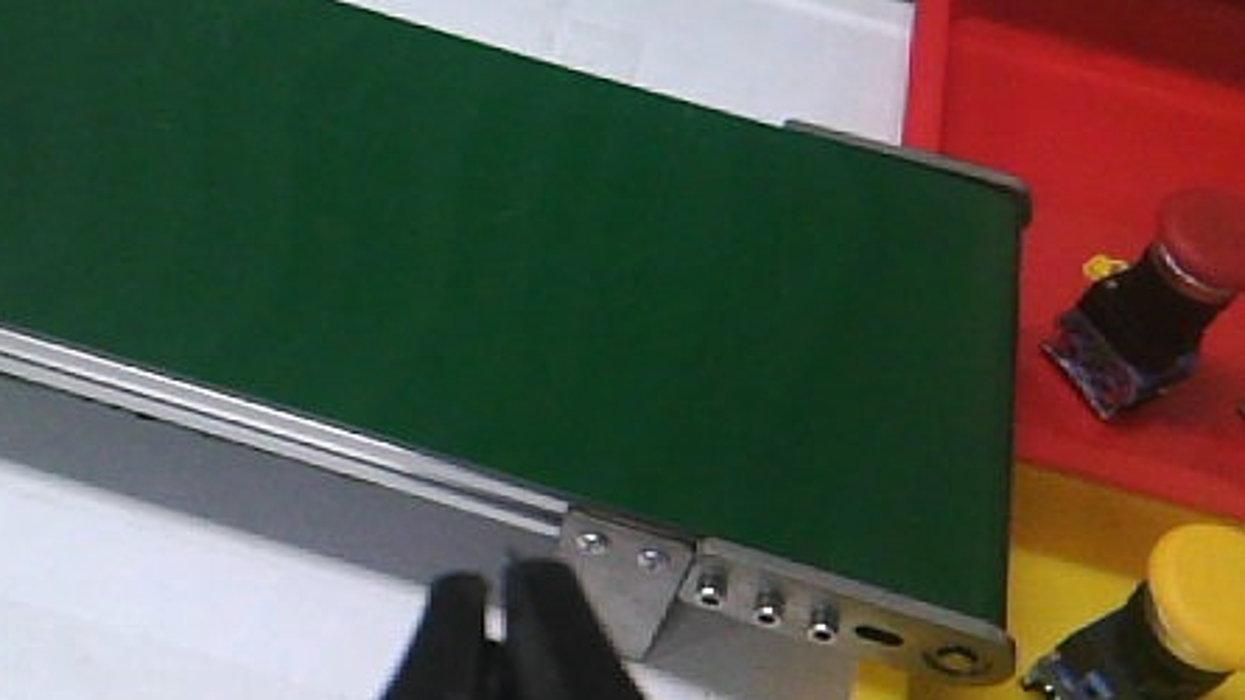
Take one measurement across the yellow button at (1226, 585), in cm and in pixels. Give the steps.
True size ≈ 3.5 cm
Edges: (1226, 527), (1226, 670)
Size in pixels = 670 - 527 = 143 px
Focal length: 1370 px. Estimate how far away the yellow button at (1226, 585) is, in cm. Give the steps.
Depth = focal length * true size / size in pixels = 1370 * 3.5 / 143 = 33.5 cm
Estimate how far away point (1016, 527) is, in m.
0.42
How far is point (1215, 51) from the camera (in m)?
0.55
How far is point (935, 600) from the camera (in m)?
0.34
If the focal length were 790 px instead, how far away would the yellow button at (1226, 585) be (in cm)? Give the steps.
Depth = focal length * true size / size in pixels = 790 * 3.5 / 143 = 19.3 cm
